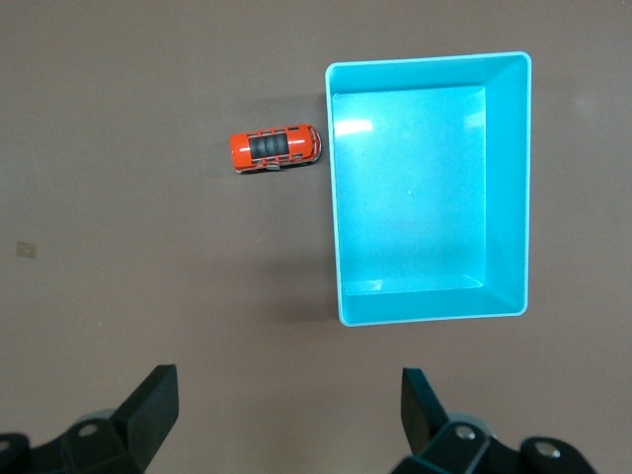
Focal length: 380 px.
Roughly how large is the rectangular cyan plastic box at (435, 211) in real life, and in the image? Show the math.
Actual size ≈ 31.4 cm
Edge pixels: (427, 58), (442, 318)
Apparent size = sqrt((442 - 427)^2 + (318 - 58)^2) = 260 px
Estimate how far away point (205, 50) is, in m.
0.531
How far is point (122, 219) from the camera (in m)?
0.562
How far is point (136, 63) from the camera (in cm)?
53.3
